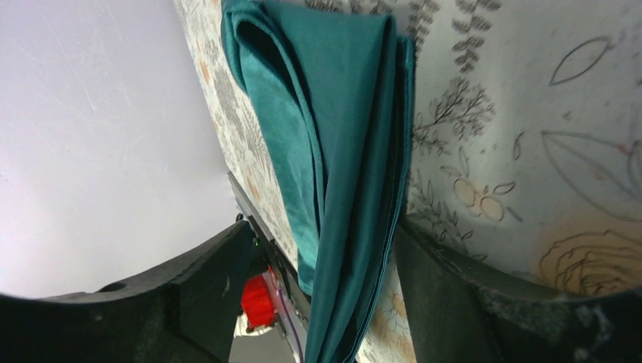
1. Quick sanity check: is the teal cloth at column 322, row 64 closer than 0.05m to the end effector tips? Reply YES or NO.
NO.
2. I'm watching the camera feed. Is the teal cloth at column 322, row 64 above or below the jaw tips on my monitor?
Above.
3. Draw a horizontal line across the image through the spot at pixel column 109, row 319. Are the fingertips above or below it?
Above.
